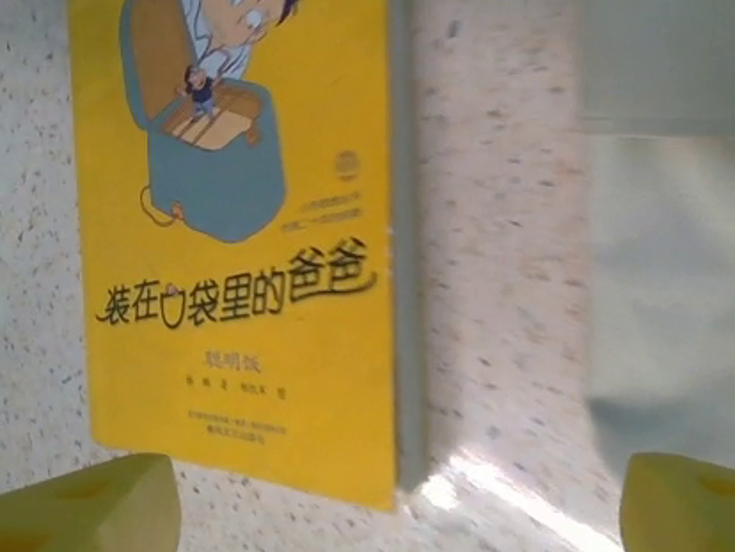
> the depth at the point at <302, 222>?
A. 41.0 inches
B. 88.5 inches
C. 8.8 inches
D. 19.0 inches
C.
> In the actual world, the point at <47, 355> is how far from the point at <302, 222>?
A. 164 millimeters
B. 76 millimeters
A.
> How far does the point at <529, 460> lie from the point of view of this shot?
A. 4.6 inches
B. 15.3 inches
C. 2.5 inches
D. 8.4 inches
D.
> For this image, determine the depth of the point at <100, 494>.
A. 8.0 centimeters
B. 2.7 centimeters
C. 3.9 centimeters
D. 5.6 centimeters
A.
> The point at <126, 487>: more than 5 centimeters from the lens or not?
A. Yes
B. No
A.
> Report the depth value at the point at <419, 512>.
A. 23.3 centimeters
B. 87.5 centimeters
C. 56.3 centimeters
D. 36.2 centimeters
A.
